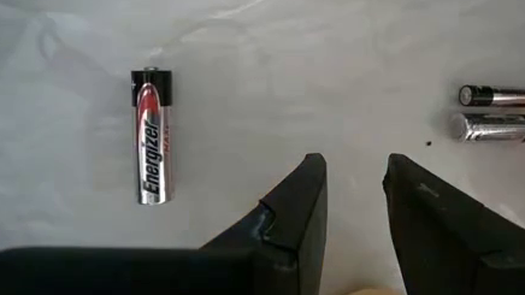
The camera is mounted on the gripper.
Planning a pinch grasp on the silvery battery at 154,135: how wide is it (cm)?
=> About 1.2 cm
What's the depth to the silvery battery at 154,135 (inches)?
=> About 5.8 in
